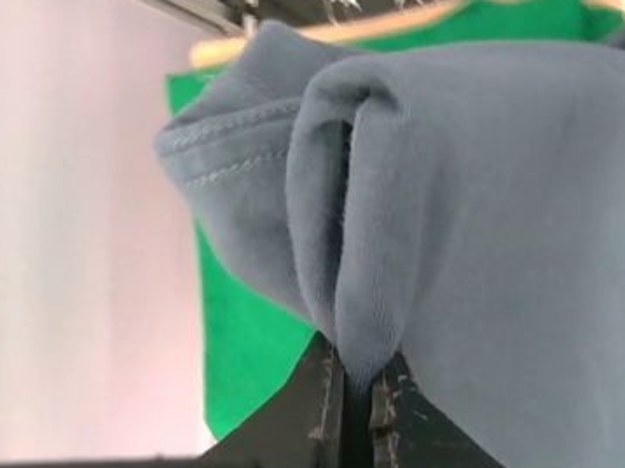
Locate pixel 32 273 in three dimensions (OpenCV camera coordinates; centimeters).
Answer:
(-14.2, 2.0, 36.0)

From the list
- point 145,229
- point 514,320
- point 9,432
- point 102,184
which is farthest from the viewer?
point 145,229

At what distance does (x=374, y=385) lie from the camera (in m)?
0.110

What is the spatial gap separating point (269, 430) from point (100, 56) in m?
0.347

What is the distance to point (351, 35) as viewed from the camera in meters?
0.359

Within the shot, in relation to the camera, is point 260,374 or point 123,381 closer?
point 260,374

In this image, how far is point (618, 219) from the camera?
16.8 centimetres

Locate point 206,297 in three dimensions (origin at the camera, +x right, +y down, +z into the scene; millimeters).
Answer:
(-59, 36, 389)

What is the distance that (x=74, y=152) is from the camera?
38.0cm

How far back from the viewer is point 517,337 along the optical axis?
0.470 feet

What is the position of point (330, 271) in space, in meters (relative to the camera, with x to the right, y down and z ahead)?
(0.003, 0.006, 0.115)

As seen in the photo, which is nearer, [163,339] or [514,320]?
[514,320]

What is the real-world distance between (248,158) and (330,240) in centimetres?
2.2

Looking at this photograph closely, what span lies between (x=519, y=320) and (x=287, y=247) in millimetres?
54

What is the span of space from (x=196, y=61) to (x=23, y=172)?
11.4 cm

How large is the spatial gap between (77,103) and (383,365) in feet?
1.033

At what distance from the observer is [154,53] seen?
0.427 metres

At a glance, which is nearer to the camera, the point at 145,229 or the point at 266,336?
the point at 266,336

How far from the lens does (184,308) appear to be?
451 millimetres

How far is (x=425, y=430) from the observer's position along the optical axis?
0.090 m

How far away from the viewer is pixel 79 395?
38.6cm

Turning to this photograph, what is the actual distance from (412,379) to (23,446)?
1.015 ft

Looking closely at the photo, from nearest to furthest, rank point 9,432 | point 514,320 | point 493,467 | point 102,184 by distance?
point 493,467, point 514,320, point 9,432, point 102,184
